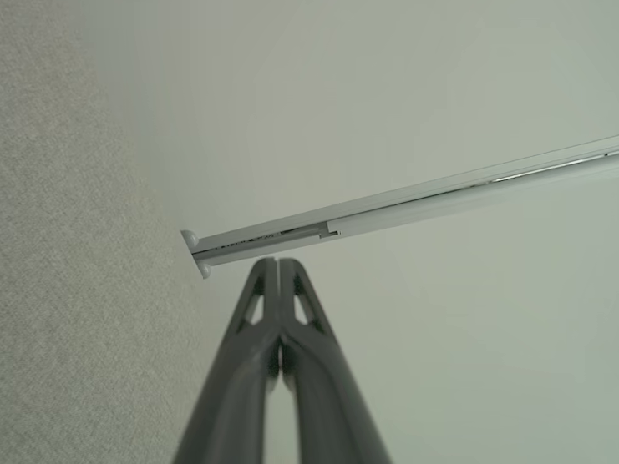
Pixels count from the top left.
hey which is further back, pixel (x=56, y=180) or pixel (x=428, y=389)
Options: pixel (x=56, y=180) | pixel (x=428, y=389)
pixel (x=428, y=389)

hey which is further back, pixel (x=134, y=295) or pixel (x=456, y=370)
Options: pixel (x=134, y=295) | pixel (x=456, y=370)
pixel (x=456, y=370)

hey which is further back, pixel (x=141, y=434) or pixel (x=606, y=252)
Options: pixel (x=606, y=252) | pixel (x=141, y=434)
pixel (x=606, y=252)

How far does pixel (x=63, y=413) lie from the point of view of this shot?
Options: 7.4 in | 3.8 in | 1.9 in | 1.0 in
7.4 in

